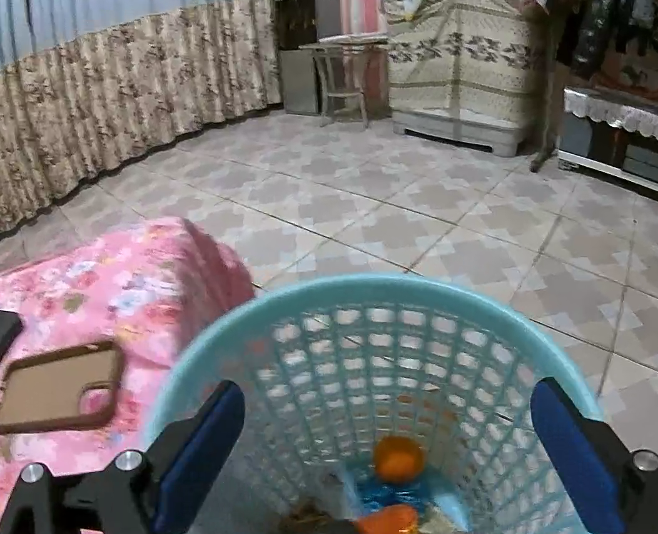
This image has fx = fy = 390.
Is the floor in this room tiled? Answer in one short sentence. Yes, the floor is tiled.
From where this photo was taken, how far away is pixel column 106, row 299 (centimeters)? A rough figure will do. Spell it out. thirty-two centimetres
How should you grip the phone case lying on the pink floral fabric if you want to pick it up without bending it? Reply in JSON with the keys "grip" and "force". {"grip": "pinch one edge of the frame, keeping clear of the camera cutout", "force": "light"}
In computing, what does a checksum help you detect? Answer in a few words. Errors or changes in data
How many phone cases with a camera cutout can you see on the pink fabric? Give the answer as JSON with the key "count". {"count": 1}
